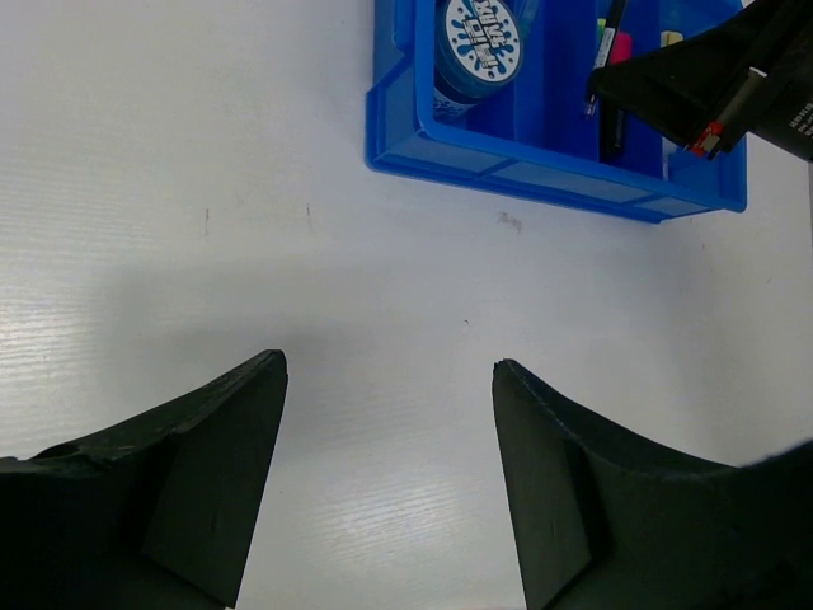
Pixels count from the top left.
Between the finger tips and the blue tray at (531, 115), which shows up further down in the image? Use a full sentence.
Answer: In the image, the finger tips appear further down.
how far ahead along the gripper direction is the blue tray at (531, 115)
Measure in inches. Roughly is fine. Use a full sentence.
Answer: The forward distance from the fingertips along the gripper's axis to the blue tray at (531, 115) is 13 inches.
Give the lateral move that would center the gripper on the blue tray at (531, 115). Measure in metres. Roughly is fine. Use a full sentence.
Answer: The off-center distance of the blue tray at (531, 115) from the gripper centerline is 0.11 metres right.
